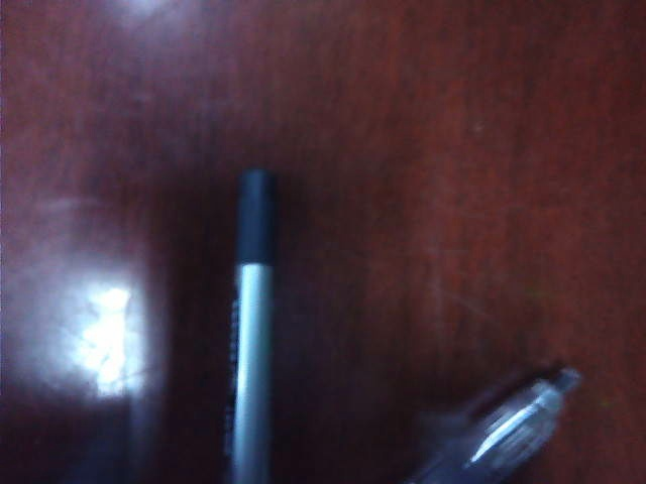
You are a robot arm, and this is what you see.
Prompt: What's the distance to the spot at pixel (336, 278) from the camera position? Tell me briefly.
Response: That's 116 mm.

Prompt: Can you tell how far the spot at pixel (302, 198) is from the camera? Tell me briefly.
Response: Its depth is about 115 mm.

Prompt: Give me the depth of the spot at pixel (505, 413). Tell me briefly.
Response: 122 mm or so.

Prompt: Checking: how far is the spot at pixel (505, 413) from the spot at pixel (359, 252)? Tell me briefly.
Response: Close to 58 mm.

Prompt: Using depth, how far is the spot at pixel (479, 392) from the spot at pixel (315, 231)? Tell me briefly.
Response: They're about 62 mm apart.

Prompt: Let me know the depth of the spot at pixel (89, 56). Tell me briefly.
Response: The camera is 105 mm from the spot at pixel (89, 56).

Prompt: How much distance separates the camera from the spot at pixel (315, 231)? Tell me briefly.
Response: 115 mm.

